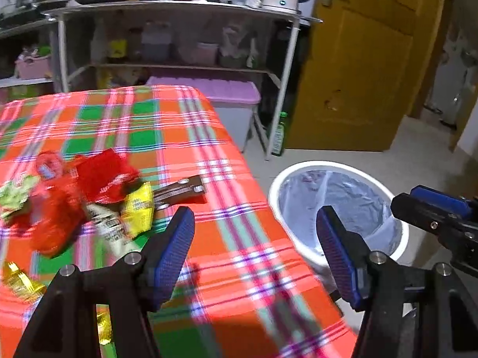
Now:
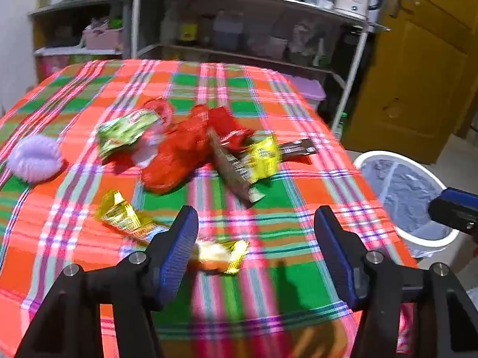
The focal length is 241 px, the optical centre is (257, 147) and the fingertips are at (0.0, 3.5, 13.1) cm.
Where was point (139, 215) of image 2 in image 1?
[33, 281]
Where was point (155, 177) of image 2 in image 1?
[39, 243]
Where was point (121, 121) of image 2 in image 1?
[10, 186]
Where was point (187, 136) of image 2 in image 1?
[59, 197]
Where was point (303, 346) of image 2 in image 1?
out of view
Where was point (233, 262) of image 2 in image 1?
[100, 332]
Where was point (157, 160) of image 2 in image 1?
[41, 224]
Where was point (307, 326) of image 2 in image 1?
out of view
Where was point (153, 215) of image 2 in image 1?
[45, 280]
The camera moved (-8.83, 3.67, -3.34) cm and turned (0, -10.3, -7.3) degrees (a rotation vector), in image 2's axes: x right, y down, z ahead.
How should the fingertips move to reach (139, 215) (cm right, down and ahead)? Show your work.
Same point in image 1: (33, 281)
Lens distortion: too large to triangulate
Estimated depth ≈ 17.6 cm
Right of the camera ≈ -9.7 cm
Down from the camera ≈ 5.6 cm
Offset = (right, down, depth) − fingertips = (-9.7, 5.6, 17.6) − (0.0, 3.5, 13.1) = (-9.7, 2.1, 4.5) cm
Would closing now pinch that exact spot? no
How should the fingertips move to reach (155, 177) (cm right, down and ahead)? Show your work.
Same point in image 1: (39, 243)
Lens distortion: too large to triangulate
Estimated depth ≈ 20.8 cm
Right of the camera ≈ -9.4 cm
Down from the camera ≈ 2.8 cm
Offset = (right, down, depth) − fingertips = (-9.4, 2.8, 20.8) − (0.0, 3.5, 13.1) = (-9.4, -0.7, 7.7) cm
Would closing now pinch that exact spot? no
